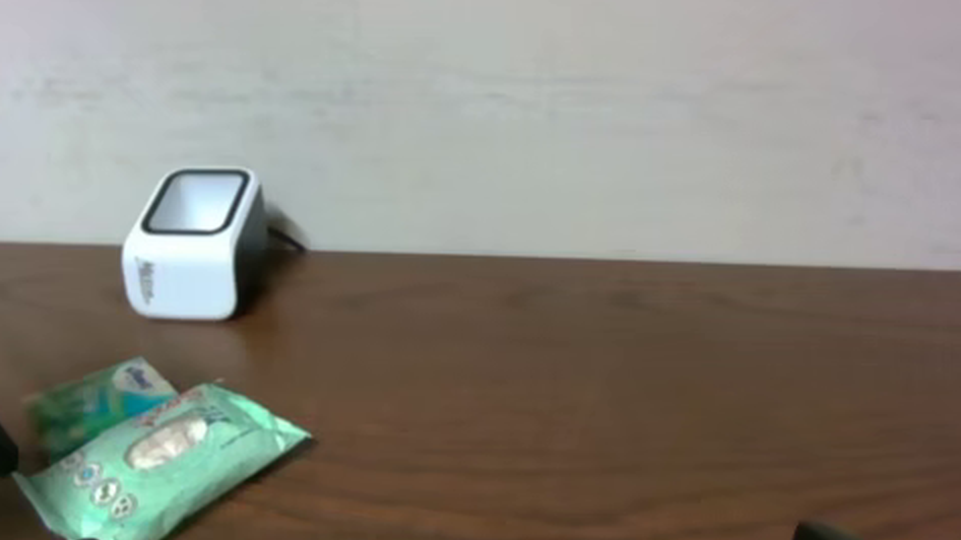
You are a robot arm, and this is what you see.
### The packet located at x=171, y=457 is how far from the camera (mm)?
327 mm

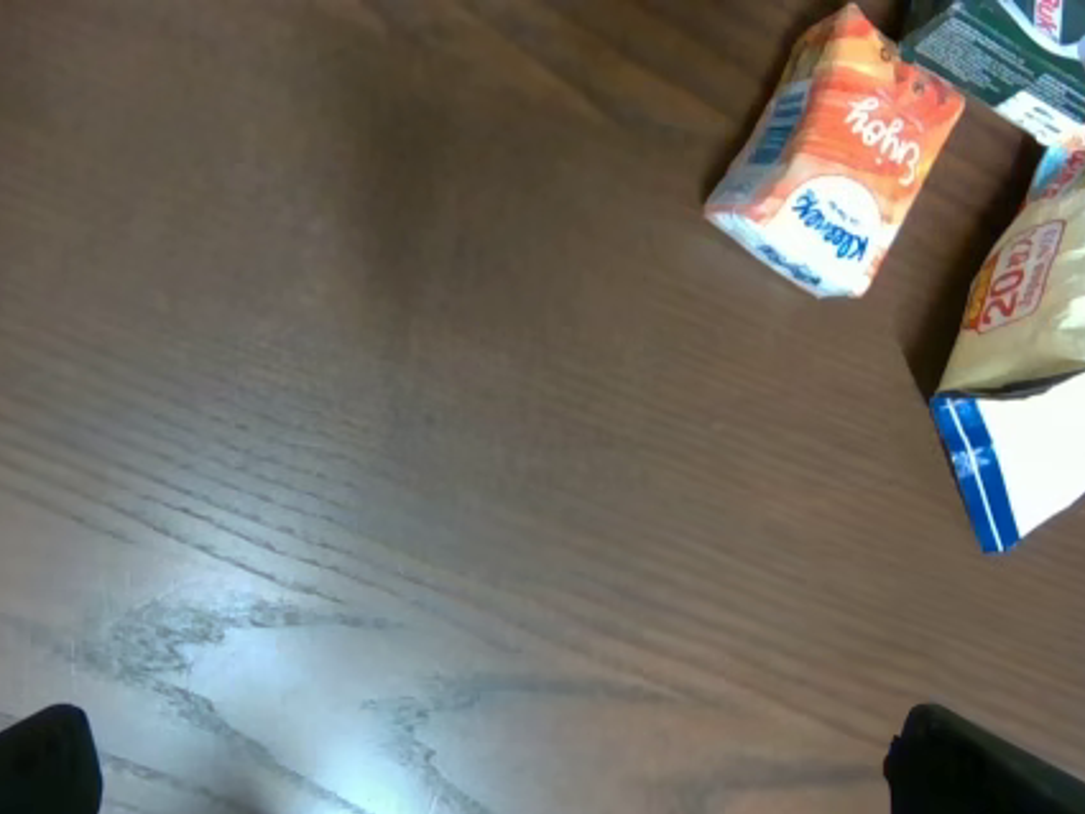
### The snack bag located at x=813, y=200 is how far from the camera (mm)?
247 mm

